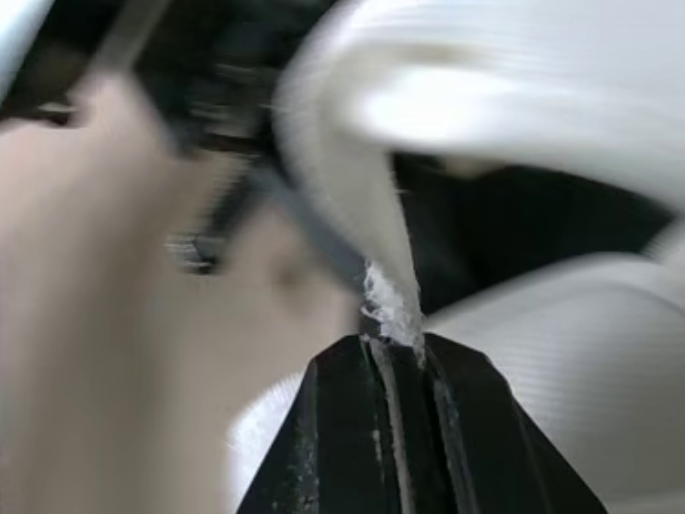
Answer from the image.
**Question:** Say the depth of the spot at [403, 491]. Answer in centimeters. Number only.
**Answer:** 6.2

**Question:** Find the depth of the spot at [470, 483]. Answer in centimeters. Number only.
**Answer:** 6.3

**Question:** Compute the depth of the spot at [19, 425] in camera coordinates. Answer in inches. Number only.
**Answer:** 10.1

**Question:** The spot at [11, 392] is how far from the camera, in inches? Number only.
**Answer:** 10.5

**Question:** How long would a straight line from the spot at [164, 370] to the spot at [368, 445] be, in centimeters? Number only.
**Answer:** 16.6

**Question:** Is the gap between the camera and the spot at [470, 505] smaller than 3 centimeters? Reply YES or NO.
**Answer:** NO.

